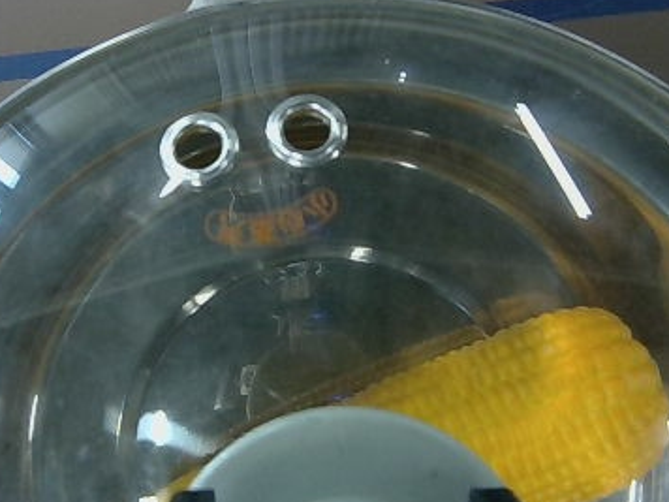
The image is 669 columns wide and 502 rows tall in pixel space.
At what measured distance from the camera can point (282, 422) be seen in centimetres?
15.8

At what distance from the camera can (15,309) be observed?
0.227 m

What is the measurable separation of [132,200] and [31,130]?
1.53 inches

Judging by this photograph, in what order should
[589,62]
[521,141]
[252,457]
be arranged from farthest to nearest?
[521,141] → [589,62] → [252,457]

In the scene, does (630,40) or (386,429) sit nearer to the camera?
(386,429)

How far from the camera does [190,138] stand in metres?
0.225

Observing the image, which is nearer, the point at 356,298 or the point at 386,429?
the point at 386,429

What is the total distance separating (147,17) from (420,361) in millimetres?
162

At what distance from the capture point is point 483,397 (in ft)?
0.736

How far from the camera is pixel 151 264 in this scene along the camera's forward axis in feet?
0.843

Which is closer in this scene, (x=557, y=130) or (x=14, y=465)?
(x=557, y=130)

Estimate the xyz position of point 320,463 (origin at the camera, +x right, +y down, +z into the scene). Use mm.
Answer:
(-3, 37, 153)

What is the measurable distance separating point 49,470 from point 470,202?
0.462 ft

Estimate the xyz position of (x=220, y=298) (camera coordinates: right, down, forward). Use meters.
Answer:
(-0.037, 0.015, 0.278)

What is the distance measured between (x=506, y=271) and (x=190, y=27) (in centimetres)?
12.1

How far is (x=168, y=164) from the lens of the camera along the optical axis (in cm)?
23.0

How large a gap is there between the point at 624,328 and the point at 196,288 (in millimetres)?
126

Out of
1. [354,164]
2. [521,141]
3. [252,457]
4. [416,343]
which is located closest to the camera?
[252,457]

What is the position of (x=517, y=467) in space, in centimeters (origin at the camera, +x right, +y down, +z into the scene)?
(4.5, 5.4, 22.2)

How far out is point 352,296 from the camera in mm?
282

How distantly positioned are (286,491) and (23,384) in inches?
4.48

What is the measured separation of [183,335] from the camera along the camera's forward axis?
27.7 cm

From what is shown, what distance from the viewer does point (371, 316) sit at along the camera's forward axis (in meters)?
0.282
